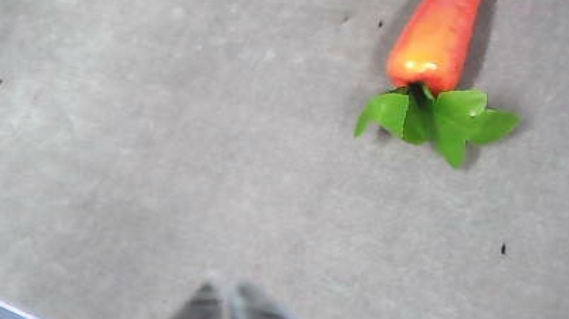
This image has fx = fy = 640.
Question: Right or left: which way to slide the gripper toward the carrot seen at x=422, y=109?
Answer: right

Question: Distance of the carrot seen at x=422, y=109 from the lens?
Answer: about 35.8 centimetres

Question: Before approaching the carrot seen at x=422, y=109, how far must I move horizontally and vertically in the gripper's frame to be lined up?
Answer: right by 11.0 centimetres, down by 2.5 centimetres

